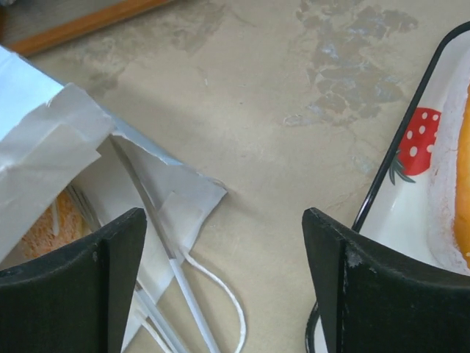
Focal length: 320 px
**Question:** What's the depth to the tray @ 396,195 (inches)? Number only.
**Answer:** 10.7

**Question:** Tell me if the tray @ 396,195 is further right than the fingers. Write 1 for yes and 0 for no.
**Answer:** 1

